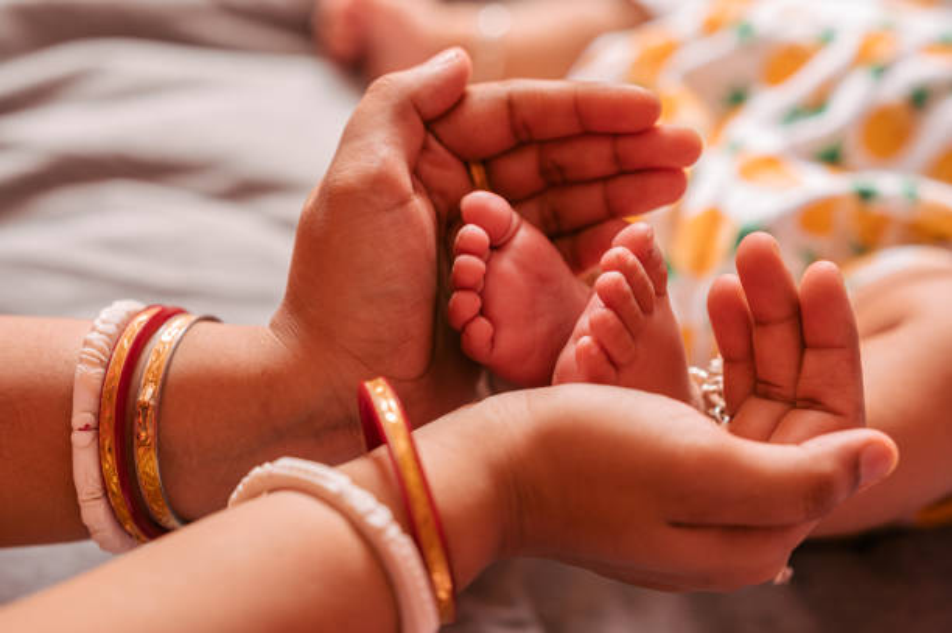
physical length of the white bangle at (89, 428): 6.6 centimeters
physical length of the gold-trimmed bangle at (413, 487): 6.2 centimeters
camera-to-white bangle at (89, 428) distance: 37.1 centimeters
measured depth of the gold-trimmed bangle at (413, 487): 31.8 centimeters
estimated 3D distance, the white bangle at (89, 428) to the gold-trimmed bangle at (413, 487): 10.9 centimeters
